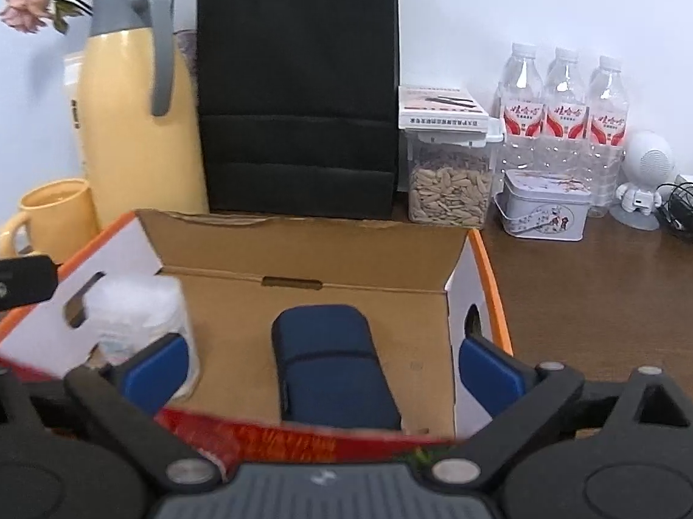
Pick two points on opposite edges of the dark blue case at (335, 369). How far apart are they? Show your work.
Physical size ≈ 6.8 cm
Edges: (277, 376), (379, 364)
Size in pixels = √((379 − 277)² + (376 − 364)²) = 103 px
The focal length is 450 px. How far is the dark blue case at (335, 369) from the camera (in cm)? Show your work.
Distance = focal length × physical size ÷ size in pixels = 450 × 6.8 ÷ 103 = 29.7 cm
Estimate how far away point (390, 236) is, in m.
0.396
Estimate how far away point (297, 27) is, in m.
0.493
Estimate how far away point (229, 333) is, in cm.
37.0
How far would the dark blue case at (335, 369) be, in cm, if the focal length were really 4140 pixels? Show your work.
Distance = focal length × physical size ÷ size in pixels = 4140 × 6.8 ÷ 103 = 273.3 cm
